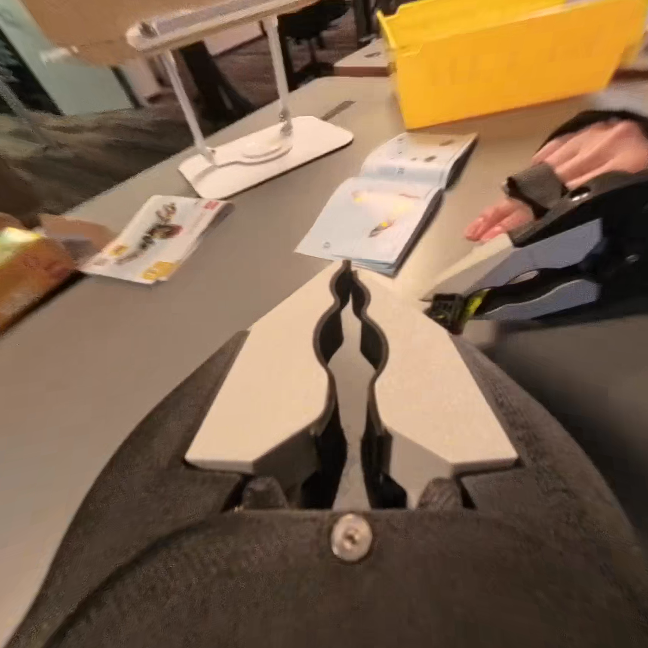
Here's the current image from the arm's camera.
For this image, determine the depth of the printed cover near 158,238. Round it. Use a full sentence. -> From the lens, the printed cover near 158,238 is about 39 centimetres away.
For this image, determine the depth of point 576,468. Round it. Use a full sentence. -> From the lens, point 576,468 is about 6 centimetres away.
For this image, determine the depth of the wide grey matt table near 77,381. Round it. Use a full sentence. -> From the lens, the wide grey matt table near 77,381 is about 28 centimetres away.
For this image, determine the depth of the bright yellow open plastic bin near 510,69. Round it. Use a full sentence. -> From the lens, the bright yellow open plastic bin near 510,69 is about 39 centimetres away.
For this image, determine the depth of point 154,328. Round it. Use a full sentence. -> From the lens, point 154,328 is about 31 centimetres away.
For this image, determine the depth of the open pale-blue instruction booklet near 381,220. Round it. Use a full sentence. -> From the lens, the open pale-blue instruction booklet near 381,220 is about 32 centimetres away.
